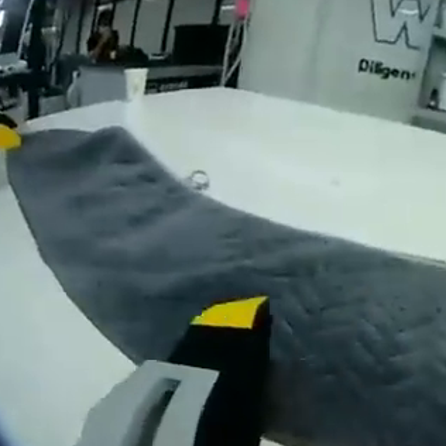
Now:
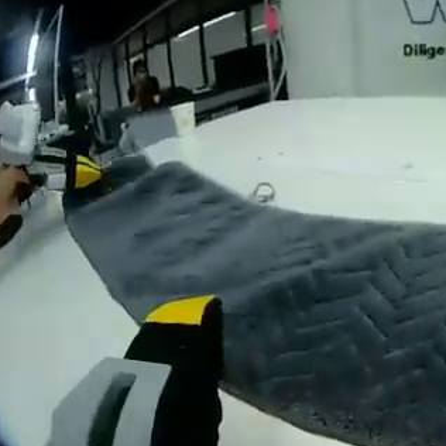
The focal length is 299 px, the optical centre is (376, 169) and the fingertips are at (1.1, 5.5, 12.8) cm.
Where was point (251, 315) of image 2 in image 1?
[172, 302]
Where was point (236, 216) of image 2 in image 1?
[170, 198]
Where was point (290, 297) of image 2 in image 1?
[213, 291]
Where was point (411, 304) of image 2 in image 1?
[328, 315]
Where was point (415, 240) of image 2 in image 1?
[338, 255]
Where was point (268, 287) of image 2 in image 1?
[193, 277]
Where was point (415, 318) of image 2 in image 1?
[330, 329]
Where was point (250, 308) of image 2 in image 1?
[172, 295]
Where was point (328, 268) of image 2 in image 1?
[253, 268]
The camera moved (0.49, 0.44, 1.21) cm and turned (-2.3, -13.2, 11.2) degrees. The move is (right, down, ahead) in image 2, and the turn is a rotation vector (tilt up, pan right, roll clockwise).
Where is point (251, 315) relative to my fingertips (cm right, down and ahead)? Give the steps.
In image 1: (172, 302)
Lens distortion: too large to triangulate
Depth by eye ≈ 13.9 cm
Right of the camera ≈ -6.8 cm
Down from the camera ≈ 8.0 cm
Offset = (right, down, depth) - fingertips = (-6.8, 8.0, 13.9) - (1.1, 5.5, 12.8) = (-7.9, 2.5, 1.1) cm
Between the fingers? no
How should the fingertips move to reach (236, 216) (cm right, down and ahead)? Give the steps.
In image 1: (170, 198)
Lens distortion: too large to triangulate
Depth by eye ≈ 23.5 cm
Right of the camera ≈ -12.0 cm
Down from the camera ≈ 4.1 cm
Offset = (right, down, depth) - fingertips = (-12.0, 4.1, 23.5) - (1.1, 5.5, 12.8) = (-13.1, -1.4, 10.7) cm
Between the fingers? no
